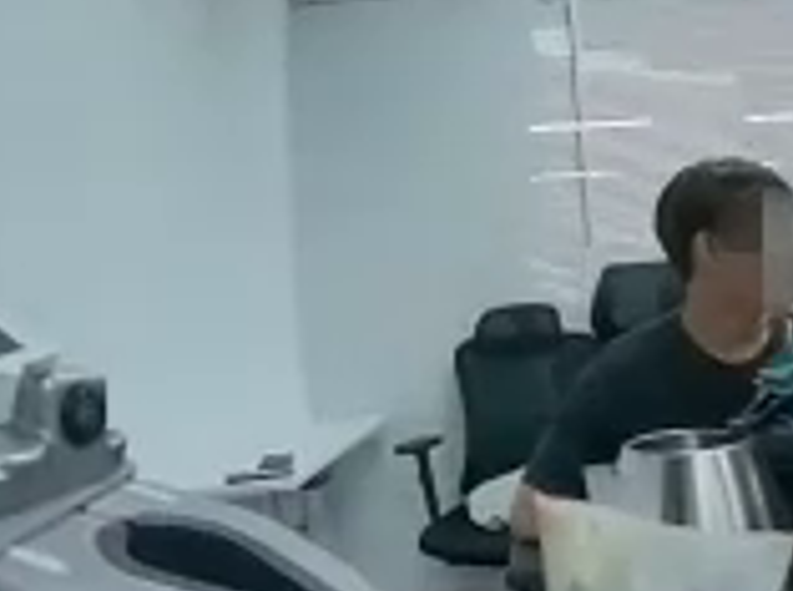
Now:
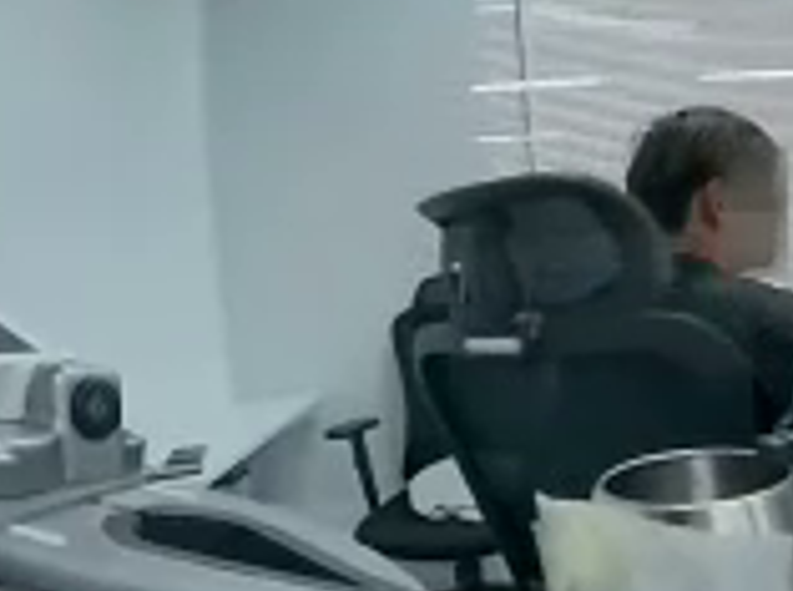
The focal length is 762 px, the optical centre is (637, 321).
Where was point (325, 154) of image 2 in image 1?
[397, 196]
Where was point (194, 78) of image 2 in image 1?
[278, 125]
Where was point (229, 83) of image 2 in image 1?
[310, 130]
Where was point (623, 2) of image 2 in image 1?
[671, 58]
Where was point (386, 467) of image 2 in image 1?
[447, 481]
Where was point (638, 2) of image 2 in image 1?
[685, 58]
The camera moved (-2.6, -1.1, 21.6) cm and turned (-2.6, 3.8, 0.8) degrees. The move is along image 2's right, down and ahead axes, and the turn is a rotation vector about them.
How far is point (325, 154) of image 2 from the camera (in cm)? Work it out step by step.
Match in image 1: (397, 196)
Lens distortion: too large to triangulate
Estimated depth ≈ 251.1 cm
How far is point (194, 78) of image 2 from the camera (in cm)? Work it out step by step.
Match in image 1: (278, 125)
Lens distortion: too large to triangulate
Estimated depth ≈ 236.2 cm
